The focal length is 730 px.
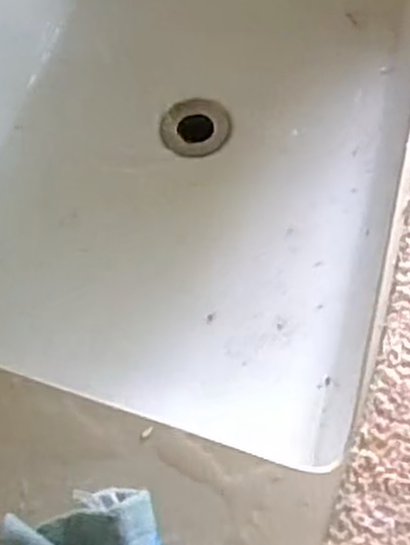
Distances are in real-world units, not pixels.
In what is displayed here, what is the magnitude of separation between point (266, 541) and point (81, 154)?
0.348 meters

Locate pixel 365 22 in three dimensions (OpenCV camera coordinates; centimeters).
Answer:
(14.8, -22.8, 64.4)

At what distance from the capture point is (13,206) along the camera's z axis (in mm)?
578

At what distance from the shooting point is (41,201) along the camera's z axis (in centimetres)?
58.3

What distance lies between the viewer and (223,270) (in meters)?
0.565

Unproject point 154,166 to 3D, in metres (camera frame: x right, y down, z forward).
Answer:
(-0.041, -0.088, 0.599)

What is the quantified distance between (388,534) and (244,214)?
0.279 meters

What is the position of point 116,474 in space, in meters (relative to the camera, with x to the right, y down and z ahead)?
(-0.042, 0.093, 0.373)

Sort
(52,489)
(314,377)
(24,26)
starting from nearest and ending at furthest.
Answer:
(52,489) < (314,377) < (24,26)

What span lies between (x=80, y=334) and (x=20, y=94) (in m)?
0.211

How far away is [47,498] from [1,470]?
0.090 feet

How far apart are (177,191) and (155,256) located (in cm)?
5.7

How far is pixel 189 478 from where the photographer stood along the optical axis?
373 millimetres

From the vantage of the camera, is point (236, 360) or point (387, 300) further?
point (236, 360)

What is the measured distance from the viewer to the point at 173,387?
0.532m

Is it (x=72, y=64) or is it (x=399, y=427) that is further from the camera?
(x=72, y=64)

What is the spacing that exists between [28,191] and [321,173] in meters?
0.235

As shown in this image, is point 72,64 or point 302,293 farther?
point 72,64

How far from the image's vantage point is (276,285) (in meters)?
0.554

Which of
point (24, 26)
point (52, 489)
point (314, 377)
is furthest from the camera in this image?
point (24, 26)

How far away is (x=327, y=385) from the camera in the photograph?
0.524 m

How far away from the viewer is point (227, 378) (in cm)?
53.4

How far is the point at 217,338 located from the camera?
0.543 meters
